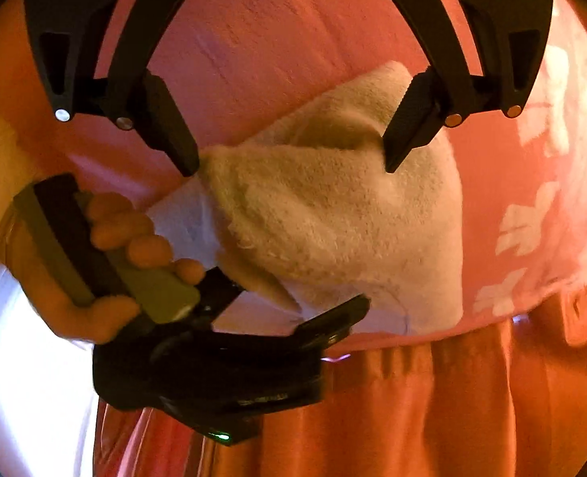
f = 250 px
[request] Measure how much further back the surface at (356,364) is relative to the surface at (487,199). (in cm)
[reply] 23.1
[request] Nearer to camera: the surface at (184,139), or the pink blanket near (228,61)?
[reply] surface at (184,139)
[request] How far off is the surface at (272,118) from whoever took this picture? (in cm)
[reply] 17.7
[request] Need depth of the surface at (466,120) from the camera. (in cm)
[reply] 14.7
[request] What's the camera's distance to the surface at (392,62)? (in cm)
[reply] 12.8
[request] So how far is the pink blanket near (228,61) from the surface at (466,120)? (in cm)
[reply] 19.2
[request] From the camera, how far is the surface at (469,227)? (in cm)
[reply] 21.8
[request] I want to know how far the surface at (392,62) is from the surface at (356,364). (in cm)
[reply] 46.9
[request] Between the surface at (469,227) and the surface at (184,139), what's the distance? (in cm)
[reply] 26.9
